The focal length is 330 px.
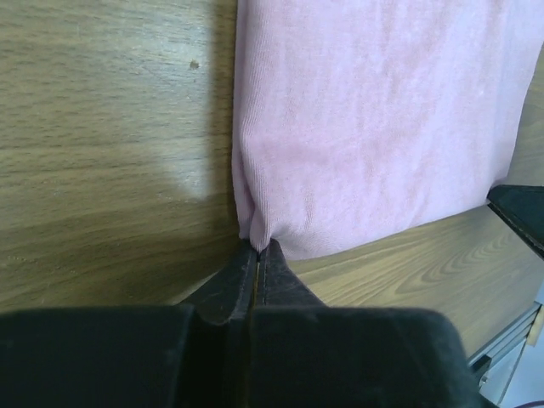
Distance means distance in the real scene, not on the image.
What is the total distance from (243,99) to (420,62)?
103 mm

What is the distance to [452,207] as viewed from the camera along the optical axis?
22.8 centimetres

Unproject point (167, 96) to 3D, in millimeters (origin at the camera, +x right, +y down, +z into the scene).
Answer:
(-35, -37, 108)

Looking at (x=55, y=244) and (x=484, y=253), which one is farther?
(x=484, y=253)

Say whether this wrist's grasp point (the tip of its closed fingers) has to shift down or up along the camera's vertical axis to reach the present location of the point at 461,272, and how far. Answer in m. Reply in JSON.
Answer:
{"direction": "down", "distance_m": 0.047}

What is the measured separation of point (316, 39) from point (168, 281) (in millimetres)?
111

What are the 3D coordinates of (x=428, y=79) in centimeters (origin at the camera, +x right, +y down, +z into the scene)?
(8.2, -6.8, 17.5)

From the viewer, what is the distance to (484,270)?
369 mm

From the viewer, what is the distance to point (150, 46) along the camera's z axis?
0.330 feet

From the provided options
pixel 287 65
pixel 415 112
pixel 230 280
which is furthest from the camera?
pixel 415 112

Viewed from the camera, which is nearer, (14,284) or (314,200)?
(14,284)

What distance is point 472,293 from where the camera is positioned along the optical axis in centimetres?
36.9

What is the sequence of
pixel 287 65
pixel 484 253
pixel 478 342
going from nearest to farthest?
pixel 287 65 → pixel 484 253 → pixel 478 342

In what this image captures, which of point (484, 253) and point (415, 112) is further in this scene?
point (484, 253)

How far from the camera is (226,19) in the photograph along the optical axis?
111mm

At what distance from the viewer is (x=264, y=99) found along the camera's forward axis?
0.12 meters

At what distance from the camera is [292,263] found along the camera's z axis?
0.567ft

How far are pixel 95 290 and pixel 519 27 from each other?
0.934ft

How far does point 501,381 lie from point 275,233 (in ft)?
2.52

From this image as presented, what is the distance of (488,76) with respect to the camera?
0.21m

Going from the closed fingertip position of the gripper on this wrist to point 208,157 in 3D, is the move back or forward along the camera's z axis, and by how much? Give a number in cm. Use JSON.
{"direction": "back", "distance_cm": 2.5}

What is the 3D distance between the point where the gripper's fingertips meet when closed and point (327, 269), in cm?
5.9

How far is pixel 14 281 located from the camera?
3.95 inches

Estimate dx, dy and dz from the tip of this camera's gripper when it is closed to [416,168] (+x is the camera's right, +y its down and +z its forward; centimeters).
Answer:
(8.6, -3.9, 3.8)

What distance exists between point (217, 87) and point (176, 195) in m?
0.04

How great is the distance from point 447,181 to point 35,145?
215 mm

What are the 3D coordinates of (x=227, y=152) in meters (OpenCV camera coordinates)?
(-0.018, -0.022, 0.129)
